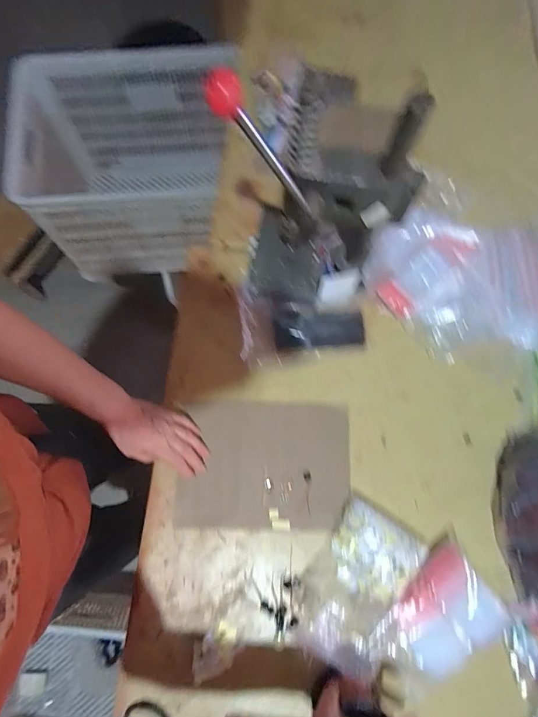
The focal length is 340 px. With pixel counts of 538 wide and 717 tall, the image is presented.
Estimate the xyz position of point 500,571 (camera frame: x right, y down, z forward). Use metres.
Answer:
(0.356, 0.327, 0.484)

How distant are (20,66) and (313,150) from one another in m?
0.965

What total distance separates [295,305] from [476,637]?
1.888 ft

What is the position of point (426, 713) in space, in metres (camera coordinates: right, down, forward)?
(0.262, 0.586, 0.486)

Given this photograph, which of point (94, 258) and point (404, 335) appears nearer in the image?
point (404, 335)

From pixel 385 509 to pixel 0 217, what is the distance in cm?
151.5

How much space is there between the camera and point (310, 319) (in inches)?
24.67

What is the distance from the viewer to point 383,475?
553 mm

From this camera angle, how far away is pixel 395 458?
22.24 inches

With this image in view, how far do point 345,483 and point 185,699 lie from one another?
1.286ft

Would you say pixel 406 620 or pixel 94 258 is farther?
pixel 94 258

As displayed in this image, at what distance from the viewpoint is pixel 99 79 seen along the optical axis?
40.50 inches

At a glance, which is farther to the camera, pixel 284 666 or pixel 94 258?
pixel 94 258

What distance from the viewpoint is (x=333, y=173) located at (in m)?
0.465

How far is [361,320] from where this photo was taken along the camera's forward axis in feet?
2.040

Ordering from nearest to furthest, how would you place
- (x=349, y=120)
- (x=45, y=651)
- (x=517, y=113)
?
(x=349, y=120)
(x=517, y=113)
(x=45, y=651)

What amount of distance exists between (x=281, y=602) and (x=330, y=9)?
3.791 feet

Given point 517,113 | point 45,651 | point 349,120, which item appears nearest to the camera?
point 349,120

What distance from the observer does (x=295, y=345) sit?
616 mm

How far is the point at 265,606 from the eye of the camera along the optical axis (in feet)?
1.558

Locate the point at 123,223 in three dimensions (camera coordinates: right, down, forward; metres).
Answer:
(-0.372, -0.334, 0.936)

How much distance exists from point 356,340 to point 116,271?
82.9 centimetres

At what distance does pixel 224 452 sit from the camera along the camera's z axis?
0.565 meters
